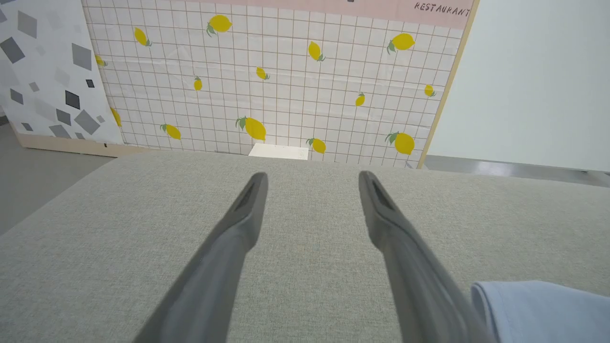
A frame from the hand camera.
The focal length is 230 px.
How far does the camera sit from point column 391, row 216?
8.9 centimetres
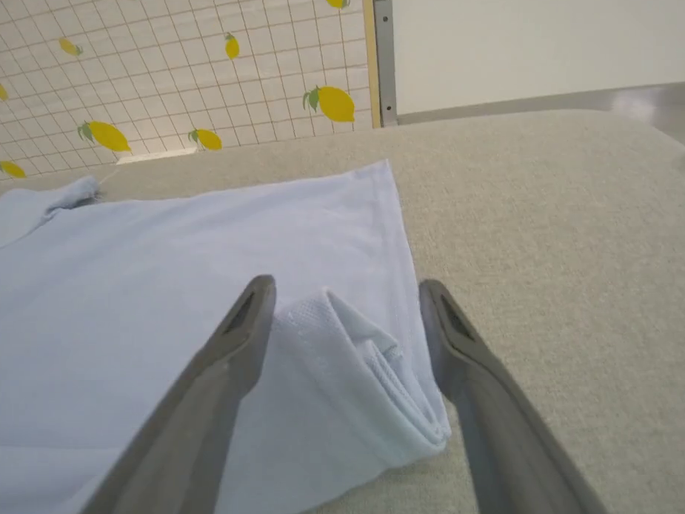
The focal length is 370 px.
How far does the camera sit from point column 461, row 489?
15.7 centimetres
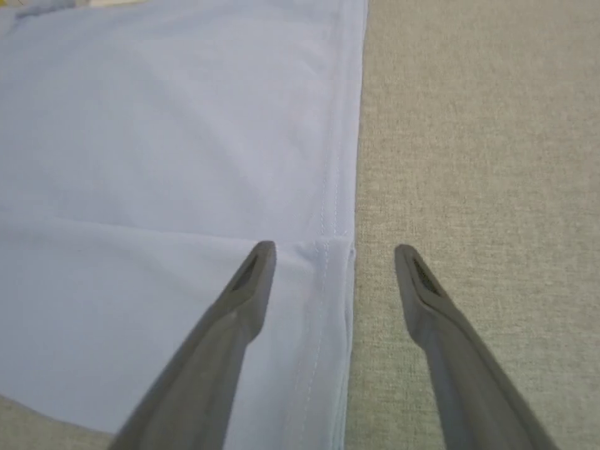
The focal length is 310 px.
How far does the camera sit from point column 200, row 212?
17.0 centimetres
